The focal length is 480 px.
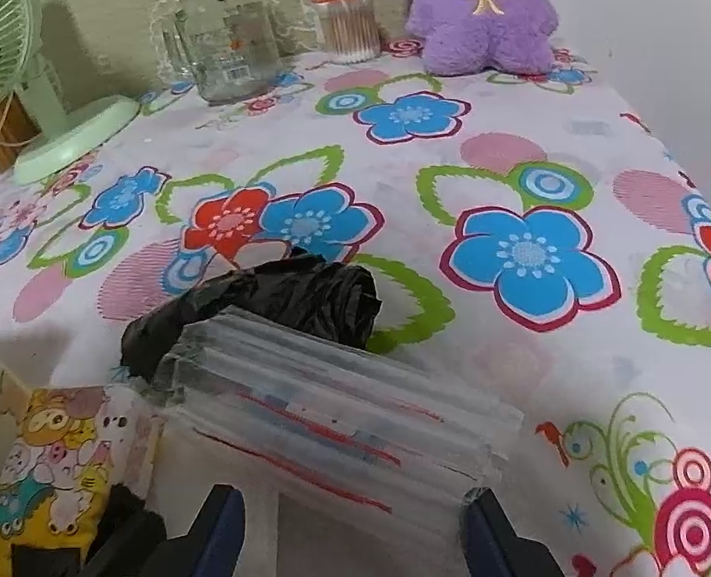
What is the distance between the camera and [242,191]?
298mm

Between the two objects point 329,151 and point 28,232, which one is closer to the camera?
point 329,151

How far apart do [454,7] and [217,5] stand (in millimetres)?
206

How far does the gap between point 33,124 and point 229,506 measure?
749mm

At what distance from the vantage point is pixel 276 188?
29.2cm

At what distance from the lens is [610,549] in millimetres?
115

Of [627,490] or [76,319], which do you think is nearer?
[627,490]

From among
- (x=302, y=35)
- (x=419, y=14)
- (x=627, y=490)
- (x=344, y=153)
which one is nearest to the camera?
(x=627, y=490)

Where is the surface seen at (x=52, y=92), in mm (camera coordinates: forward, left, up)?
(449, 346, 248)

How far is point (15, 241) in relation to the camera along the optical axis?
1.134 feet

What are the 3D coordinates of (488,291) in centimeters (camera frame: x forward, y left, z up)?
(20.0, -5.6, 0.0)

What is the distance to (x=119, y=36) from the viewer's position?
0.51 m

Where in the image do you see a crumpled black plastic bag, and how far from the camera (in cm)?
(276, 309), 16.1 cm

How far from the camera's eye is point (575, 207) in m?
0.23

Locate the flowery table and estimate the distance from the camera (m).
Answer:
(550,170), 0.263 m

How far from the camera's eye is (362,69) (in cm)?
43.6

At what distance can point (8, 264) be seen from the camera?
0.32 m

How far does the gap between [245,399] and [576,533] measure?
10.9cm

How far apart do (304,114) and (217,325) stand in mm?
269
